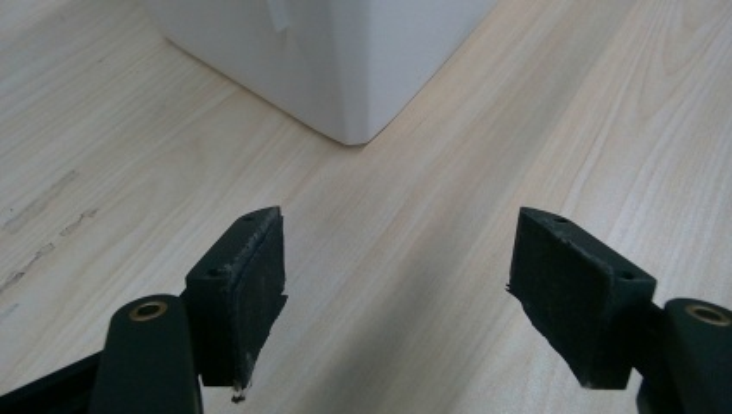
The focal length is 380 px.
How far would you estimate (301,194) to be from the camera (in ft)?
0.590

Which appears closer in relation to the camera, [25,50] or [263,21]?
[263,21]

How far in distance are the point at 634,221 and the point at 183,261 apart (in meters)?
0.205

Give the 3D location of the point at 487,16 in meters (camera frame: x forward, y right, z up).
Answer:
(0.230, 0.075, 0.118)

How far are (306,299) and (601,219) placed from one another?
0.138 metres

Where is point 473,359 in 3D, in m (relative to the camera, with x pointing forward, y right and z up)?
(0.147, 0.042, -0.060)

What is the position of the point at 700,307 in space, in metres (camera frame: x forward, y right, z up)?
(0.066, 0.059, -0.018)

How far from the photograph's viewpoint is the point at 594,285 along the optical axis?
0.072 meters

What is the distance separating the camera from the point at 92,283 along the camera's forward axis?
6.42 inches

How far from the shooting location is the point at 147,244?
170mm

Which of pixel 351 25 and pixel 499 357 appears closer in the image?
pixel 351 25

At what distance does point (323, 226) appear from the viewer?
0.566 ft

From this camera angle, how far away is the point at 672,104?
0.655 ft

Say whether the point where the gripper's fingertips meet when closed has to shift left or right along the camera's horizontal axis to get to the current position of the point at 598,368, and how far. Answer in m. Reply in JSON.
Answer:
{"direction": "right", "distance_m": 0.036}

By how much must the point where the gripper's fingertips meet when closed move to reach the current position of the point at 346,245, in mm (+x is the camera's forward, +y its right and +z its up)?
(55, -19, -10)

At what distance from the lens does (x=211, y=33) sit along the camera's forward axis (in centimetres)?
17.7

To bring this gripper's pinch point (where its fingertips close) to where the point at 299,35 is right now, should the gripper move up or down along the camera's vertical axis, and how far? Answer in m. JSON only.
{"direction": "up", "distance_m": 0.069}

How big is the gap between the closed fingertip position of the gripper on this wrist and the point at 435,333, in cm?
6.1

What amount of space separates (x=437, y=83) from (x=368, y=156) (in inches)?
2.39

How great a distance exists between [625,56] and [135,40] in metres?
0.293

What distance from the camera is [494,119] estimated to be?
196 millimetres

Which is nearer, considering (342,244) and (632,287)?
(632,287)

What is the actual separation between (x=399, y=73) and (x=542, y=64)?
0.102 metres

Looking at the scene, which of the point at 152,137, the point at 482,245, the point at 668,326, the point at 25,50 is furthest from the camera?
the point at 25,50

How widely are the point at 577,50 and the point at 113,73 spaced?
10.69 inches

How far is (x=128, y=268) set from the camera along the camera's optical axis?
16.6 cm

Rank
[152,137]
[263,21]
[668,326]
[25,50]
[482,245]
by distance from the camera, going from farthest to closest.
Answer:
[25,50]
[152,137]
[482,245]
[263,21]
[668,326]
